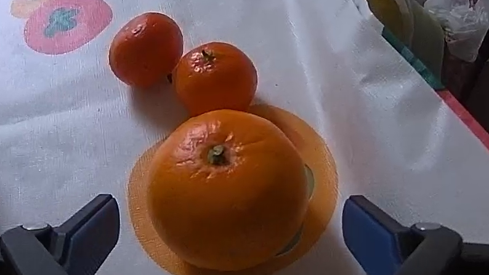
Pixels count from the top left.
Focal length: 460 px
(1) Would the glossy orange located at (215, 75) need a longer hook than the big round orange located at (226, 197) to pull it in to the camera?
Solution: Yes.
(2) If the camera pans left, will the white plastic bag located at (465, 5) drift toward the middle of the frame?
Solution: No.
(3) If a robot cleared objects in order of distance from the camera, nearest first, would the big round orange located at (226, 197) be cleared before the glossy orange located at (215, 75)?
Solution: Yes.
